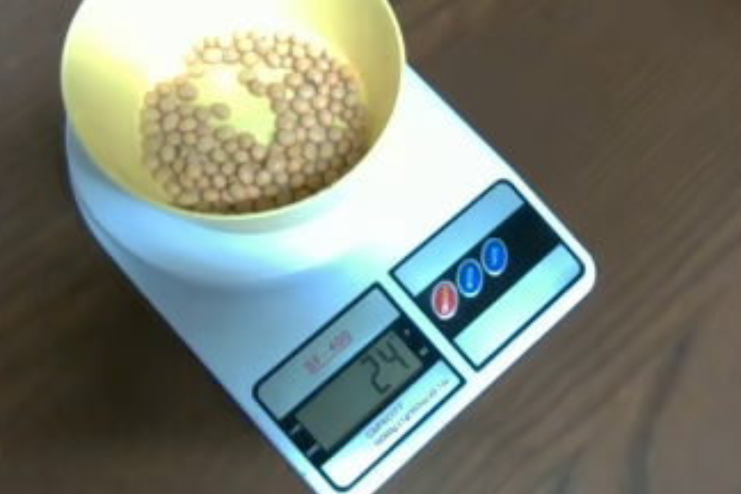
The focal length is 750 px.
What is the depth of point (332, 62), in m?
0.308
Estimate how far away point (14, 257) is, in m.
0.320
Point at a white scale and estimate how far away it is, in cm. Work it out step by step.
Pixel: (357, 316)
Edge pixels: (187, 342), (447, 107)
Span in pixels = sqrt((447 - 187)^2 + (342 - 107)^2) = 350 px
Physical span: about 15.0 cm
Depth = focal length * physical span / span in pixels = 750 * 15.0 / 350 = 32.1 cm
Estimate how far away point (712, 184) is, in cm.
35.8
